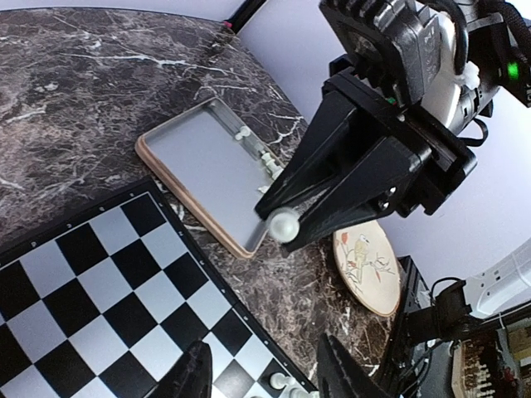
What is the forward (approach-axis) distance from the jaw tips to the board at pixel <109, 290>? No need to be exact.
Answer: 8 cm
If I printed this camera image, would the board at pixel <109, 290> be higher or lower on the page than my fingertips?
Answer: higher
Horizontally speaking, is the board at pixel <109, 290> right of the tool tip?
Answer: no
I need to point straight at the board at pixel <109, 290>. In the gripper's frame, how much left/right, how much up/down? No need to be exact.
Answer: 11 cm left, 5 cm down
